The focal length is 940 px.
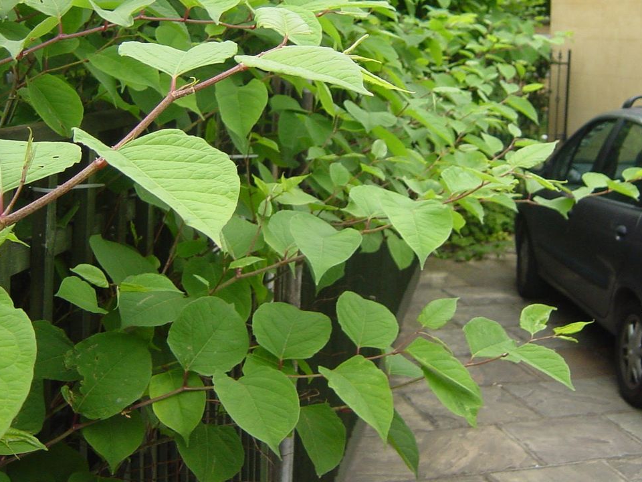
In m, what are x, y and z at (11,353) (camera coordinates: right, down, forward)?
(-0.25, 0.09, 0.76)

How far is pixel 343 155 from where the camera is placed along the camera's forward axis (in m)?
2.39

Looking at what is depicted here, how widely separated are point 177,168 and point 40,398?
0.66 metres

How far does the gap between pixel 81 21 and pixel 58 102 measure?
14 centimetres

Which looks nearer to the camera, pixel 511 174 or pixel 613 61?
pixel 511 174

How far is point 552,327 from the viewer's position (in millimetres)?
7882

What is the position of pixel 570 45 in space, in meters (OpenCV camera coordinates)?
(3.82, -3.00, 14.51)

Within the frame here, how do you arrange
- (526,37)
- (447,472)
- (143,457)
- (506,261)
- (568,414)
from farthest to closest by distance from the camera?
1. (506,261)
2. (526,37)
3. (568,414)
4. (447,472)
5. (143,457)

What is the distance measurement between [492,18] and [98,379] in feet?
24.6

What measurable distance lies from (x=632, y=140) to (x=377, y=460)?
120 inches

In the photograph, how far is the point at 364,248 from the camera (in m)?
2.18

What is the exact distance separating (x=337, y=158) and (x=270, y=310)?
0.94 m

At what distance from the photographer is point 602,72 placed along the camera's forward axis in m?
13.8

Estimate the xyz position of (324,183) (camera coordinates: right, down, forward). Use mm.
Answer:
(7, -143, 2332)

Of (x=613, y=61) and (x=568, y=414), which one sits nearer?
(x=568, y=414)

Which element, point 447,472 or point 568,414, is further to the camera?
point 568,414

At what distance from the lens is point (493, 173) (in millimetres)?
2189

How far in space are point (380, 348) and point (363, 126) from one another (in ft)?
3.02

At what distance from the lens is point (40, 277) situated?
1.60 m

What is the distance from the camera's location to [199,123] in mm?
2237

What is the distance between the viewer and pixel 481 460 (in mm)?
4969

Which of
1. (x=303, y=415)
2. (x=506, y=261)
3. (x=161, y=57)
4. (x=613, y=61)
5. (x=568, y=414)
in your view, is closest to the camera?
(x=161, y=57)

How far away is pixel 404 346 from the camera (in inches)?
71.0
